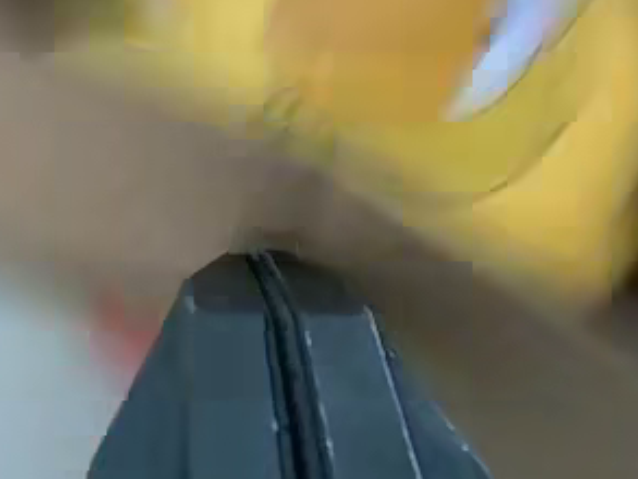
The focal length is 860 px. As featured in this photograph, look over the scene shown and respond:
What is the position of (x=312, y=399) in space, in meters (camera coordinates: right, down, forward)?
(-0.001, 0.012, 0.066)

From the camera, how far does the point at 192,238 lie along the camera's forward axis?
102 mm

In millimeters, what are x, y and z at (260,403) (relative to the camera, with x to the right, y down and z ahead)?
(-4, 12, 64)

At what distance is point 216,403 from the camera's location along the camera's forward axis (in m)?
0.064

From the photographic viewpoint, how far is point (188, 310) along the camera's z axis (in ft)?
0.247

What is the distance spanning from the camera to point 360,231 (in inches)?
3.38

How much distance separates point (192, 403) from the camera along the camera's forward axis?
64mm

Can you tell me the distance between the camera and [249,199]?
0.091 meters

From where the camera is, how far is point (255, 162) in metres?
0.087

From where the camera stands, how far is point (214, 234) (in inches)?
3.87

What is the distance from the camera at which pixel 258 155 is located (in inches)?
3.39

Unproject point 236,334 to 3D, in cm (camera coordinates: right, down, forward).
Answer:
(-0.7, 0.8, 7.0)
